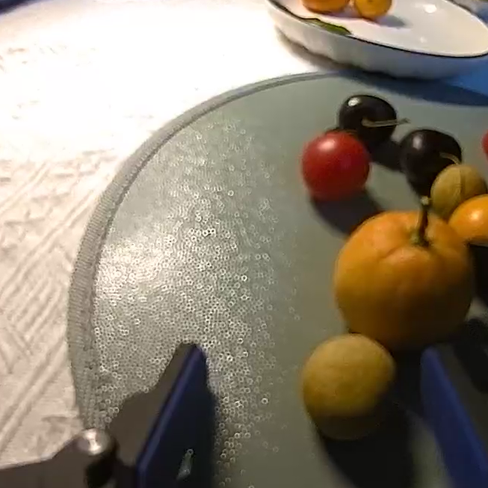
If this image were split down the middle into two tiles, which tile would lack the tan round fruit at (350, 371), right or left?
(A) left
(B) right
A
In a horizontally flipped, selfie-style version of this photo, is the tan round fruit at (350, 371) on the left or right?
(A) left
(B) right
A
